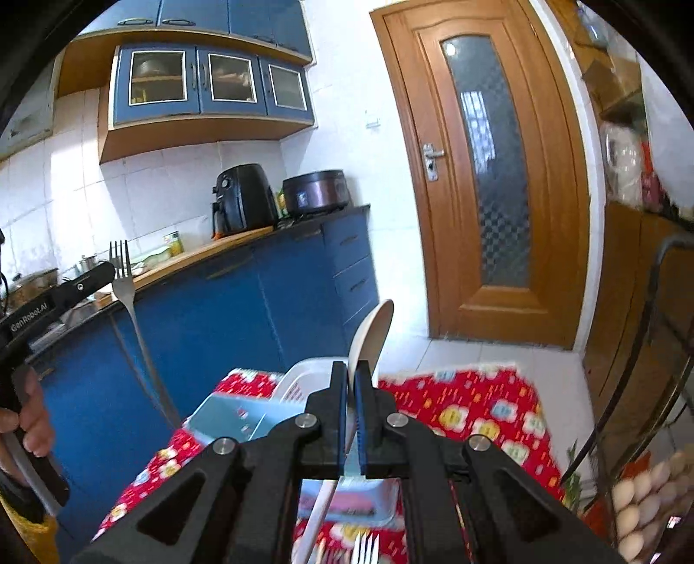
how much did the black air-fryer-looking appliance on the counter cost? Can't tell its price from a photo.
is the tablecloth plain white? No, it's red with a floral print.
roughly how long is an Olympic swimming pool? 50 meters
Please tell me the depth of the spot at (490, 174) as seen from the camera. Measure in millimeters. 974 millimeters.
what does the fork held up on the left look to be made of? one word Metal
